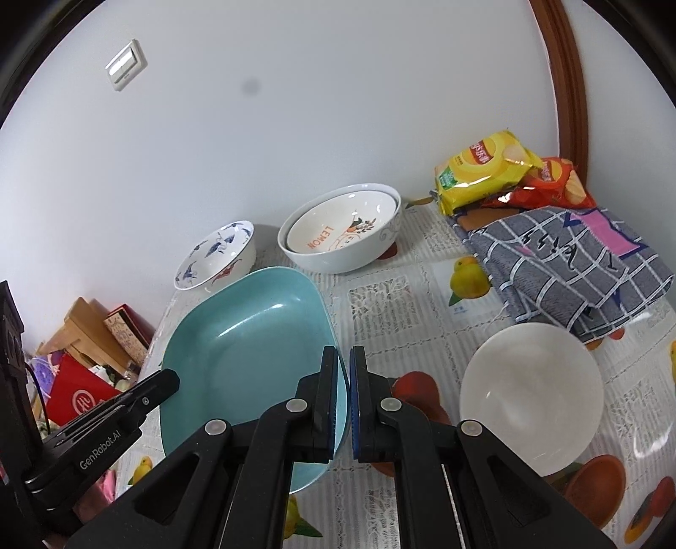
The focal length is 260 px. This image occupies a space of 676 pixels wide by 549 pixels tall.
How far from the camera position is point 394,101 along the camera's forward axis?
350mm

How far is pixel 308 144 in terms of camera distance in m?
0.40

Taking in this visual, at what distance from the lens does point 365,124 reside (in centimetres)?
37.9

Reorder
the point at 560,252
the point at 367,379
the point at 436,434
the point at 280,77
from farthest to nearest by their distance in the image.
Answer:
the point at 280,77 → the point at 560,252 → the point at 367,379 → the point at 436,434

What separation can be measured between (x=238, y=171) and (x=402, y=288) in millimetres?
360

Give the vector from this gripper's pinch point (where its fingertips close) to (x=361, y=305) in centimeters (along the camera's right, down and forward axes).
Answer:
(2.1, -1.5, 19.7)

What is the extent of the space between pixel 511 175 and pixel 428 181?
0.18 meters

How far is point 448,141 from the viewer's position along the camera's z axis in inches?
15.56

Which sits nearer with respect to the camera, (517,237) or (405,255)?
(517,237)

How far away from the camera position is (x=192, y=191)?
433mm

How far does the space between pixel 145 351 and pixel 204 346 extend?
0.74 m

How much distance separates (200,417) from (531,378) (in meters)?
0.28

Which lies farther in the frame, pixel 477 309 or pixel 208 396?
pixel 477 309

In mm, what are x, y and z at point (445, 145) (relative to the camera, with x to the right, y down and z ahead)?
(187, -262, 402)

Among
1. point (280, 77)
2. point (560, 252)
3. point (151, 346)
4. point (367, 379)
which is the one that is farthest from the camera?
point (151, 346)

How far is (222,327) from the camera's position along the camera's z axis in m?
0.19

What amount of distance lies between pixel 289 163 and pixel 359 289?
26.5 centimetres

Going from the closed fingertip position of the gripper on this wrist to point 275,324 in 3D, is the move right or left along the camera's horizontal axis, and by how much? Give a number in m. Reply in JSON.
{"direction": "left", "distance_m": 0.049}

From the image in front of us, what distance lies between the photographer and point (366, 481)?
0.18m

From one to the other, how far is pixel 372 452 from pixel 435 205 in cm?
44.9

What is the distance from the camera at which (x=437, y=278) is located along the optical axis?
311mm

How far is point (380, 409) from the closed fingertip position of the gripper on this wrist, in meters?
0.06

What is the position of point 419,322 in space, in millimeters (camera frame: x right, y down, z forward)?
(85, 39, 282)

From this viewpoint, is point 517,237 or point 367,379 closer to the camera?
point 367,379

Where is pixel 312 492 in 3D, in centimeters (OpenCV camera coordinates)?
(-2.9, 18.9, 18.4)

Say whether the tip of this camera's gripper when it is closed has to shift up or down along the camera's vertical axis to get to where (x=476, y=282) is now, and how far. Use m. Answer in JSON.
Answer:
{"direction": "up", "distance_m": 0.043}

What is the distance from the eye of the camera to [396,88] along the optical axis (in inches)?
13.09
